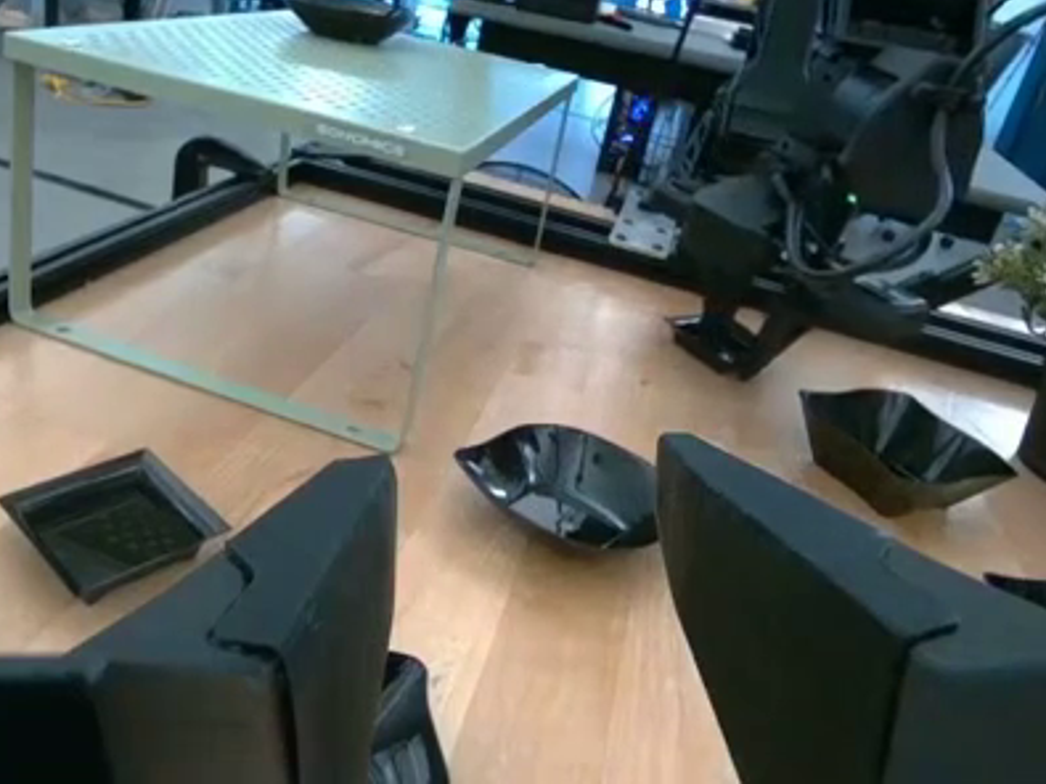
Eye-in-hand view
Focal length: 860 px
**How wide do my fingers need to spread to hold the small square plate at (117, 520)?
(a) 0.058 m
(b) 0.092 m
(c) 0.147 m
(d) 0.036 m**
a

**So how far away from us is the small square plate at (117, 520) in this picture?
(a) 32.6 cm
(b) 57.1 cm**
a

